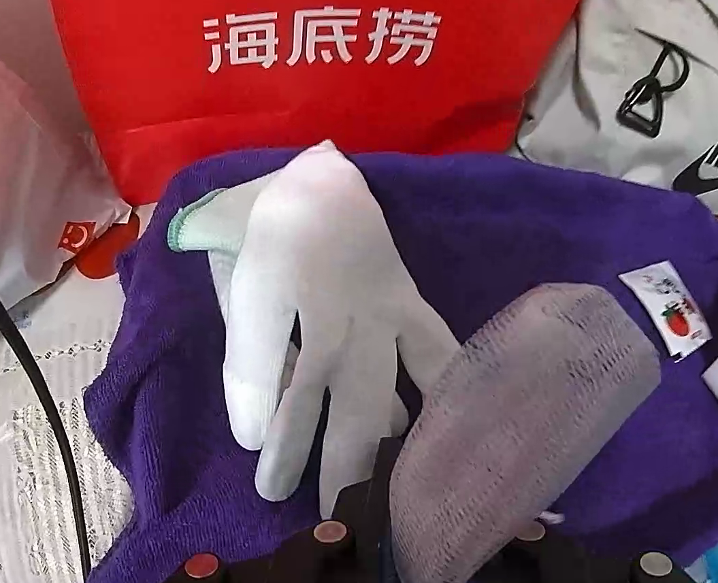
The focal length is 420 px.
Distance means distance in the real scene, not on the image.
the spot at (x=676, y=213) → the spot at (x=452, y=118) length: 17.5 cm
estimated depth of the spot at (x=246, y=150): 18.6 cm
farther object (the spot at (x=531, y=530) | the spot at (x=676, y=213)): the spot at (x=676, y=213)
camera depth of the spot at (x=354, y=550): 7.1 cm
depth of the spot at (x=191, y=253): 15.5 cm
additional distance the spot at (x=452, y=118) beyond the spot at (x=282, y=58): 4.2 cm
